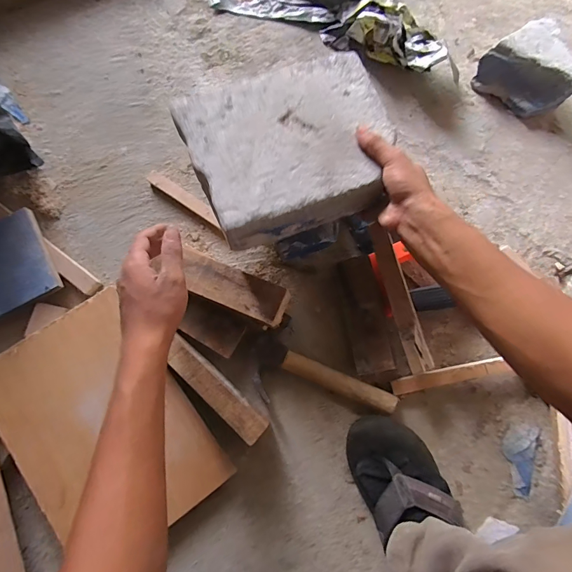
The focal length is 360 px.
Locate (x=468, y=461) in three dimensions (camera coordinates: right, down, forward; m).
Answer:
(0.259, 0.248, 0.513)

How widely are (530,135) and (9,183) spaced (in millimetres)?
878

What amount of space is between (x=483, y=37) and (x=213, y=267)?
0.66 meters

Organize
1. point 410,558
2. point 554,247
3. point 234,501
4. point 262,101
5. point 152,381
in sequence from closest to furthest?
point 152,381 < point 410,558 < point 262,101 < point 234,501 < point 554,247

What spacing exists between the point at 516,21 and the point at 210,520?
0.97 meters

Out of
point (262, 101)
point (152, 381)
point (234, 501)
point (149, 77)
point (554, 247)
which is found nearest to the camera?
point (152, 381)

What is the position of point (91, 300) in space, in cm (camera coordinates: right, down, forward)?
(-28.2, 2.2, 52.6)

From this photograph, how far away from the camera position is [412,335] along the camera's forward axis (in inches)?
18.77

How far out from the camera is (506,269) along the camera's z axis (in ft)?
1.11

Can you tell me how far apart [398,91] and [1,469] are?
829 millimetres

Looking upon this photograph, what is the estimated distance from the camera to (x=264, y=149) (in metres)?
0.43

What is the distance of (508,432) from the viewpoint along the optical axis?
0.52m

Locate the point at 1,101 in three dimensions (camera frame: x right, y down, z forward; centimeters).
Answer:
(-49.5, -32.1, 63.0)

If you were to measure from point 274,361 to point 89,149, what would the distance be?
1.558 ft

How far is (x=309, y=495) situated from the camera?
502 mm

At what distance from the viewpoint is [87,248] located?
0.58 meters

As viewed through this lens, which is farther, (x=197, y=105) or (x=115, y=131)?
(x=115, y=131)

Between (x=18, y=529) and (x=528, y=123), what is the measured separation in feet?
3.23

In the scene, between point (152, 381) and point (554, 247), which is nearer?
point (152, 381)

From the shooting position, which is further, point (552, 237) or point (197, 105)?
point (552, 237)

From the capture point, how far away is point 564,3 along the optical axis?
678 mm

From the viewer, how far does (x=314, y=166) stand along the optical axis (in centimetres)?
42.0

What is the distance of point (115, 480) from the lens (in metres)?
0.26
